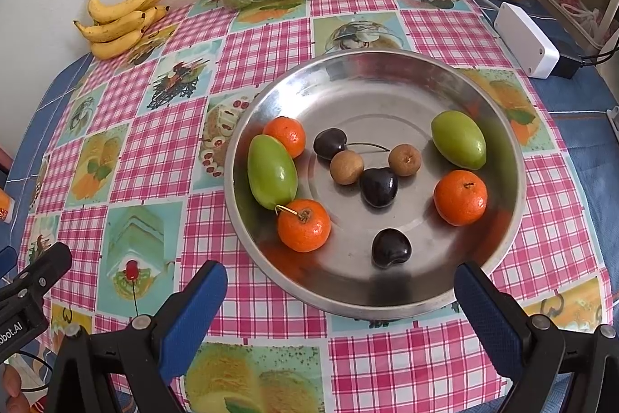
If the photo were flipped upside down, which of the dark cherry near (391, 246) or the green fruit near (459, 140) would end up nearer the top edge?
The dark cherry
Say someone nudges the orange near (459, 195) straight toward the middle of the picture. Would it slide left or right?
Left
